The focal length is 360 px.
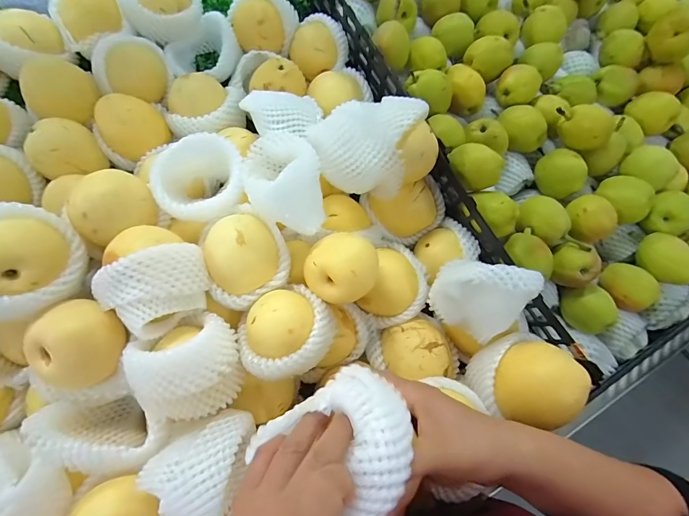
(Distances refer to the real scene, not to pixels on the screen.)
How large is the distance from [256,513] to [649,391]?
6.019ft

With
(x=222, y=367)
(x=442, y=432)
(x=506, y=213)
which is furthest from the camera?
(x=506, y=213)

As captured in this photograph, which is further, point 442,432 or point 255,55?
point 255,55

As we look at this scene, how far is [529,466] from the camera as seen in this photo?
0.233 meters

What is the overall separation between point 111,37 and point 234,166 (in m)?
0.281

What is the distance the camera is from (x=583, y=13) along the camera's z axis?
61.6 centimetres

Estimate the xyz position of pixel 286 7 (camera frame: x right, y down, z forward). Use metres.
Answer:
(-0.084, -0.364, 0.522)

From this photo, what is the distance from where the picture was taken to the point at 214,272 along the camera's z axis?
36.8cm

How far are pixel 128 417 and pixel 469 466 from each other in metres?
0.343

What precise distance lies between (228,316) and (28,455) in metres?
0.190

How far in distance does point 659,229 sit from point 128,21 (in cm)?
79.3

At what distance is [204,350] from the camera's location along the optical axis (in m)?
0.315

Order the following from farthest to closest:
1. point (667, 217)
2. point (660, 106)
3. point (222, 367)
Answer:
point (660, 106), point (667, 217), point (222, 367)

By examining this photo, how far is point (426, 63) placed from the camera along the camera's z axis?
50.4 cm

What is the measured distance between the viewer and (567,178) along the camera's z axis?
49.5 cm

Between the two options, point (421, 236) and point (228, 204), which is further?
point (421, 236)

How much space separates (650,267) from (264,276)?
50.5 cm

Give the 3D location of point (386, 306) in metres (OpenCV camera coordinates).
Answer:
(0.050, 0.058, 0.426)

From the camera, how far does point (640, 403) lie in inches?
58.21

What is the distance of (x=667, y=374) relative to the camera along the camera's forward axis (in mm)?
1380

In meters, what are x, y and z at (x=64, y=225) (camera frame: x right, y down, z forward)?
(-0.278, -0.033, 0.356)

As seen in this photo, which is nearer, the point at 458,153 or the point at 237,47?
the point at 458,153

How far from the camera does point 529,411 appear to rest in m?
0.351
